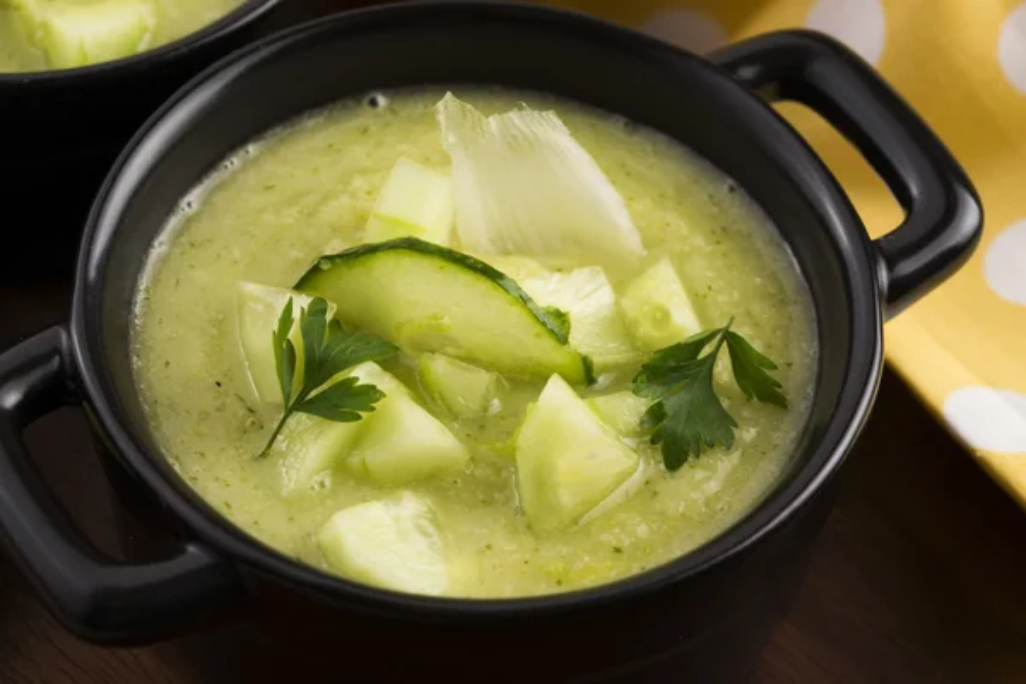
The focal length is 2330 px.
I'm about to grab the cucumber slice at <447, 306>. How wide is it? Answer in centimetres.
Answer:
~1.6 centimetres
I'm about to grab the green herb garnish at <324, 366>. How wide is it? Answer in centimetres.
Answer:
~1.9 centimetres
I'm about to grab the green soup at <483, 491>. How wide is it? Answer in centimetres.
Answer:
~11.4 centimetres
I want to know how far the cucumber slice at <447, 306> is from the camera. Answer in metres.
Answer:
~0.371 metres
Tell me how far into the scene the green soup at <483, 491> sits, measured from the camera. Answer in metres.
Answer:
~0.366 metres
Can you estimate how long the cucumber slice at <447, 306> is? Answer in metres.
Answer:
~0.046 metres
